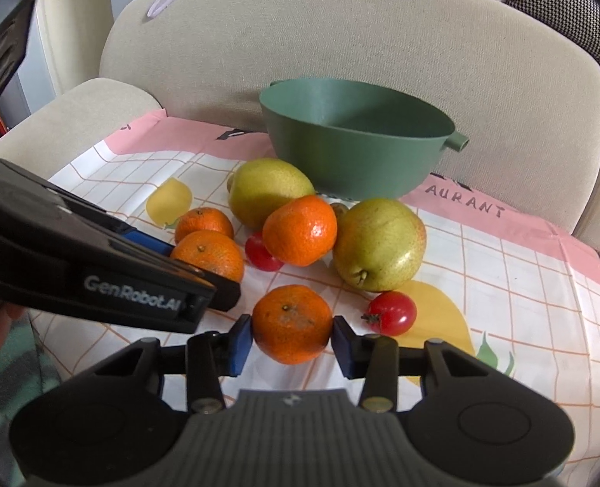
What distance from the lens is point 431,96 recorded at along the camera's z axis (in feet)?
0.993

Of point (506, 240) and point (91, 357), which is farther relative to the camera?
point (506, 240)

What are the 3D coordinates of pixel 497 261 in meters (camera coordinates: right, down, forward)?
(0.183, 0.016, 0.224)

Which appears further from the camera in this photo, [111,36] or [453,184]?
[111,36]

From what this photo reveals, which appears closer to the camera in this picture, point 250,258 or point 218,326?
point 218,326

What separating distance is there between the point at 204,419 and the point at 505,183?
415mm

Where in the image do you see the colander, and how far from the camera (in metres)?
(355, 155), 0.206 metres

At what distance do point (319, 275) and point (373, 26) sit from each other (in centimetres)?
32.1

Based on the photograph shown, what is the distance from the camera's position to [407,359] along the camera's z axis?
8.6 cm

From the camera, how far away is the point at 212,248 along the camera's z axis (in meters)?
0.161

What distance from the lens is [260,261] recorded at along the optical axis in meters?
0.200

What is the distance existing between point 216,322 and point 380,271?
110 millimetres

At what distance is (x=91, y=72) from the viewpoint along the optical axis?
1216mm

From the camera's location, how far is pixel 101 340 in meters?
0.165

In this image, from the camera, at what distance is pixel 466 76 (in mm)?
274

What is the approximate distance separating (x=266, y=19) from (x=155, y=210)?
0.310m

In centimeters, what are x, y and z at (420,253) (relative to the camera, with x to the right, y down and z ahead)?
(7.7, 0.6, 17.5)

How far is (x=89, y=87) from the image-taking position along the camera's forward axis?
410 millimetres
